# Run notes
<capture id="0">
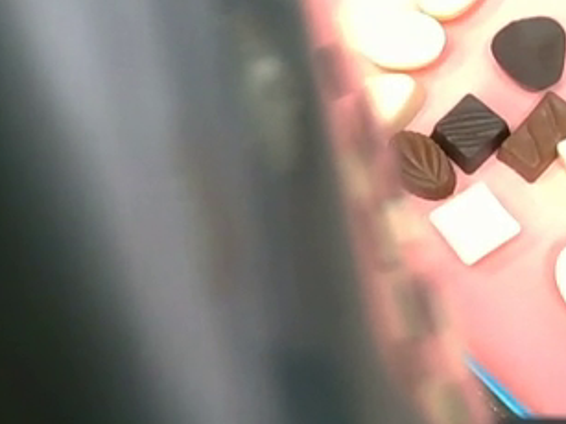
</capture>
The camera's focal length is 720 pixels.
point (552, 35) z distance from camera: 32.4 cm
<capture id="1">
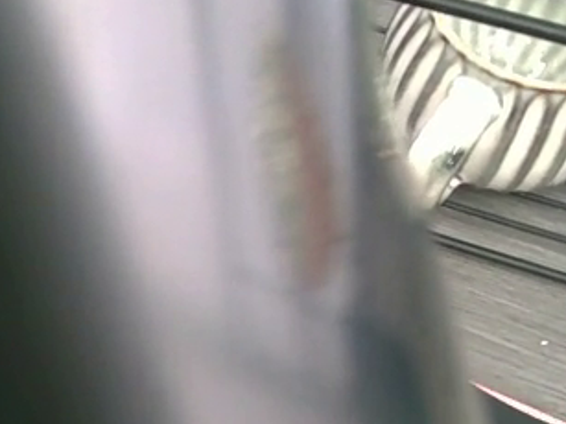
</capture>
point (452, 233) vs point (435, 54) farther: Point (452, 233)
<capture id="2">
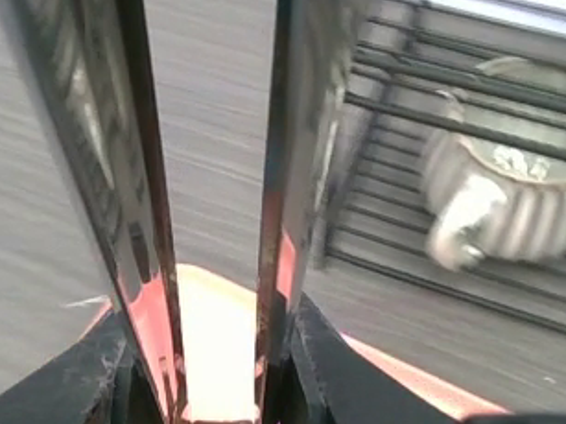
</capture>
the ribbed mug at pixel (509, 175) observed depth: 34.6 cm
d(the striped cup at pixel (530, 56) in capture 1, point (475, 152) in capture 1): 3.8 cm
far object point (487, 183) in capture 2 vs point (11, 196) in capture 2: Point (11, 196) in capture 2
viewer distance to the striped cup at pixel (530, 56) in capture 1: 25.8 cm
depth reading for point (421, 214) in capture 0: 32.4 cm
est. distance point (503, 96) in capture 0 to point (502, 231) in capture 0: 6.8 cm
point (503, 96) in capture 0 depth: 33.3 cm
